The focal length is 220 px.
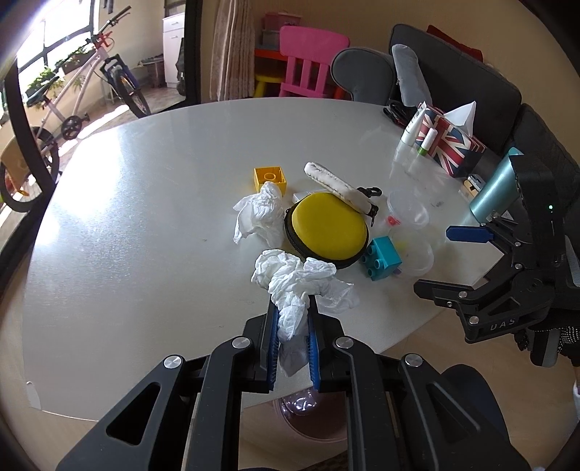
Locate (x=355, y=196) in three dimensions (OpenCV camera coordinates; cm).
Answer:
(5.7, -4.5, 19.5)

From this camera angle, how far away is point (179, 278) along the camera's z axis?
0.185 metres

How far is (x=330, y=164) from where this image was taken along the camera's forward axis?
313mm

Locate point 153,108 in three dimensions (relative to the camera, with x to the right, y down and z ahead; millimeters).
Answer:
(-1134, -1112, 1286)

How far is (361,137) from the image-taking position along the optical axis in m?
0.388

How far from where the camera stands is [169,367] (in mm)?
63

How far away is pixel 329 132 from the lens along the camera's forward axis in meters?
0.377

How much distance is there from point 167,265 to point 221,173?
0.466 feet

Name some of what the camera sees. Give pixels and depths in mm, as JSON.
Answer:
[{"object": "yellow case", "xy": [328, 228], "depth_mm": 194}]

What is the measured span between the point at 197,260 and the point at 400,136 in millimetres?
504

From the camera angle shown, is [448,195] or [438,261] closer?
[438,261]

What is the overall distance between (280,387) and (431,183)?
0.397 m

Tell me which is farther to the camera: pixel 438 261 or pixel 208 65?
pixel 208 65

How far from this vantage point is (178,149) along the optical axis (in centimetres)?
29.3

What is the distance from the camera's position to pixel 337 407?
44.4 cm

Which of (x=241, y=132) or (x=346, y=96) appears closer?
(x=241, y=132)

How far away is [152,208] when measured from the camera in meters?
0.224
